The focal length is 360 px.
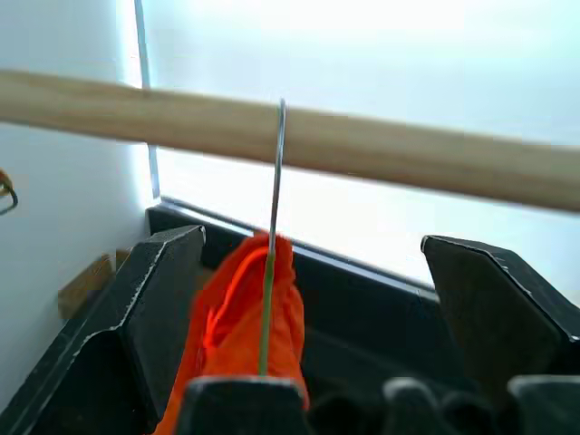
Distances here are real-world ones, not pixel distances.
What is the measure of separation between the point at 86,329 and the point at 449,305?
0.083m

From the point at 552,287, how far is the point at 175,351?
3.15 inches

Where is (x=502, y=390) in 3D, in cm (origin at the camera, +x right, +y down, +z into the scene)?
(4.4, 3.5, 7.1)

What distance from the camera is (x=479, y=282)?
79 millimetres

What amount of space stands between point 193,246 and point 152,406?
1.80 inches

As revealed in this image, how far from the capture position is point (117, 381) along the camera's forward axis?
0.061 m

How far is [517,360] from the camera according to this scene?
68 millimetres

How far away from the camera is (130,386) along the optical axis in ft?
0.209

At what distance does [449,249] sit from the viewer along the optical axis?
0.305 ft

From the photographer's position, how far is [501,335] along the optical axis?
0.072 m

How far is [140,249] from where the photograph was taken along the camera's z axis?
0.077 meters

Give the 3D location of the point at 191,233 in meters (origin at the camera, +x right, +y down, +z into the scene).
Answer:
(-0.026, 0.005, 0.101)

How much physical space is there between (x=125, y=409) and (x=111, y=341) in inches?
0.61

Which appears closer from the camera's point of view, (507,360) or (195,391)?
(195,391)

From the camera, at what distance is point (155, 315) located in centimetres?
6.9

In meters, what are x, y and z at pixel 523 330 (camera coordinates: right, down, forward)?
(0.045, 0.022, 0.067)

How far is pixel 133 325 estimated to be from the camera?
0.200 ft

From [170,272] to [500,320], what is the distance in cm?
7.0
